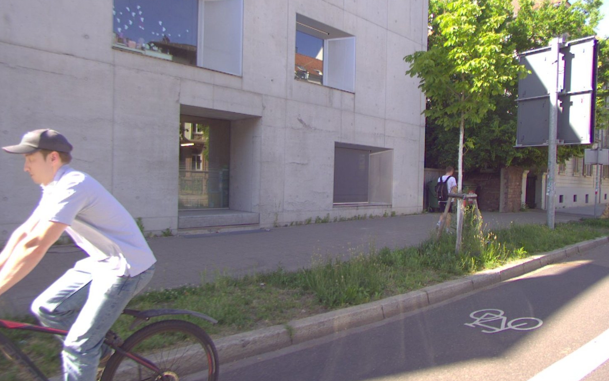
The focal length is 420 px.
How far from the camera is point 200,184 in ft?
40.4

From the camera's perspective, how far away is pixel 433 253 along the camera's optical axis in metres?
7.48

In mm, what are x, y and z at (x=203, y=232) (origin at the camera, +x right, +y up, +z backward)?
(-2581, -1027, -10689)

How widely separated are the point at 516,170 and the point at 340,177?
1041cm

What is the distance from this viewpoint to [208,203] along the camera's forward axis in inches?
492

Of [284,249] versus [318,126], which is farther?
[318,126]

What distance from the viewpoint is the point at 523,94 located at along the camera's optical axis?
14.1 meters

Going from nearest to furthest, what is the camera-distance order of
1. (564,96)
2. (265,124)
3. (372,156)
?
(265,124)
(564,96)
(372,156)

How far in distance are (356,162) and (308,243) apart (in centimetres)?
632

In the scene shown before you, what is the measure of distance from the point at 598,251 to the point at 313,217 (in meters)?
7.64

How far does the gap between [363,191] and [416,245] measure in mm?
6709

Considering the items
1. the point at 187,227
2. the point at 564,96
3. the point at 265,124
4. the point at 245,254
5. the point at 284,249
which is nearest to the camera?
the point at 245,254

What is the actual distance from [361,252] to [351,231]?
10.5 feet

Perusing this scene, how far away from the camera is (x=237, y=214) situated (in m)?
11.4

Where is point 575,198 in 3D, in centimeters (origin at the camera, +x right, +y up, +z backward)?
(1756, -51, -2629)

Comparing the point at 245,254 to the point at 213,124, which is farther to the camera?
the point at 213,124

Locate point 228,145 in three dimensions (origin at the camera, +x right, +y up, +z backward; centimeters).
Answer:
(-238, 135, -1311)

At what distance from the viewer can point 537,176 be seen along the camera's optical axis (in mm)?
22944

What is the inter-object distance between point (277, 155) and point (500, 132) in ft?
34.3

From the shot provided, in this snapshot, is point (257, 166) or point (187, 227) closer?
point (187, 227)

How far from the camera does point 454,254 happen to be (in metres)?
7.32

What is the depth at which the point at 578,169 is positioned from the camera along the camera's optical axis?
88.1ft

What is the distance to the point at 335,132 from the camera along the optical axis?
13733mm
